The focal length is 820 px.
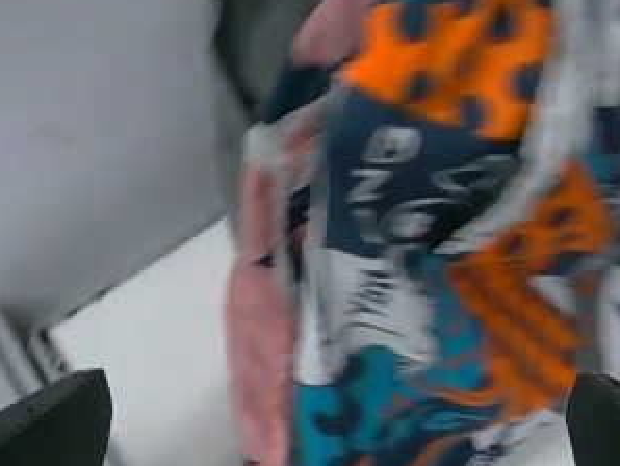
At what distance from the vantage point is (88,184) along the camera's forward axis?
2.284 ft

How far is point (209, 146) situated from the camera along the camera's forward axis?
0.739 metres

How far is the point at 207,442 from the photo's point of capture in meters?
0.580

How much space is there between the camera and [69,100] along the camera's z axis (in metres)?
0.638

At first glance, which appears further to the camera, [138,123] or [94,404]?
[138,123]

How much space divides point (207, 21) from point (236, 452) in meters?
0.334

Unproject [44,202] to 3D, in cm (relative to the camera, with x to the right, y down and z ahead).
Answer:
(-21.8, -2.4, 68.3)

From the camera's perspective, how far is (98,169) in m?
0.692

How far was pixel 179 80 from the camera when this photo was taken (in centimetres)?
68.0

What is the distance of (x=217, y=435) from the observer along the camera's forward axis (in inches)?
22.87

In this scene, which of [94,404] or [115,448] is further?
[115,448]

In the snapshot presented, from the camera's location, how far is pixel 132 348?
0.640 m

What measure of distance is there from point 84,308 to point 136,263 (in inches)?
2.37

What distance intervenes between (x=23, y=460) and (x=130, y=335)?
0.544 metres

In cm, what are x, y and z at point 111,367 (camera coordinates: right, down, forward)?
(-15.4, 10.5, 63.1)

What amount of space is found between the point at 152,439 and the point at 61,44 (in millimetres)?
293

